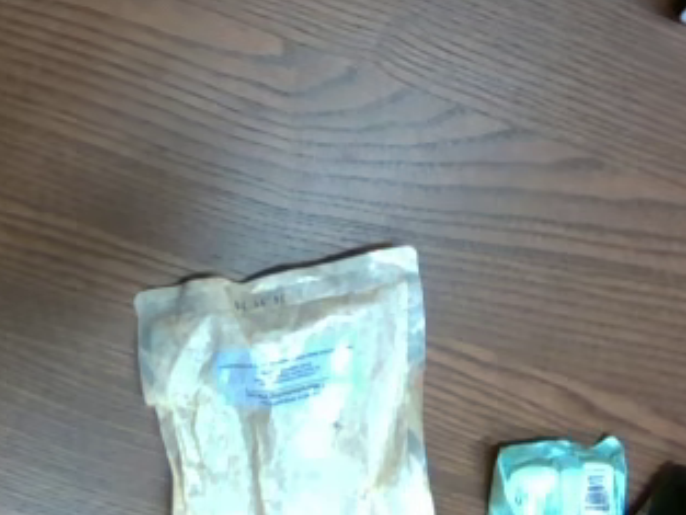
The surface at <551, 99> — depth, in cm? Answer: 40.5 centimetres
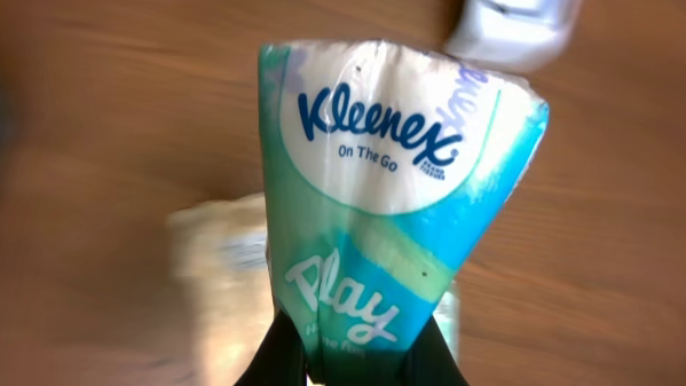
The surface at <79, 150> — depth, in cm? Answer: 33.0 centimetres
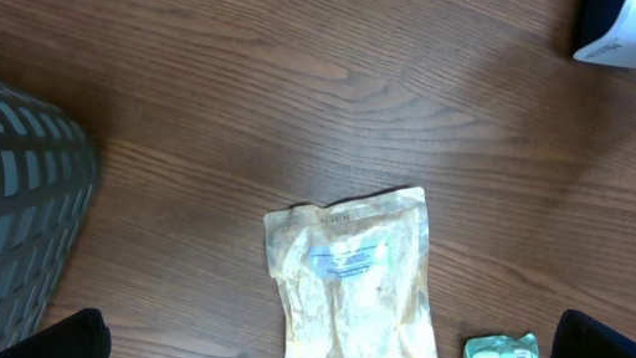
The surface at <540, 46> — depth, in cm? Answer: 38.4 centimetres
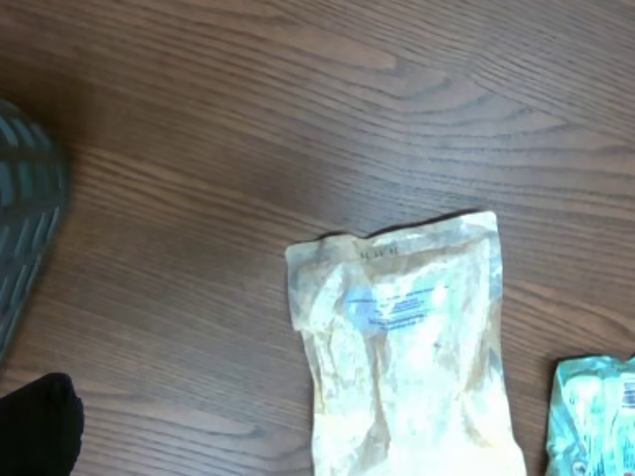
The surface at <490, 130> — depth, in cm? Answer: 36.7 centimetres
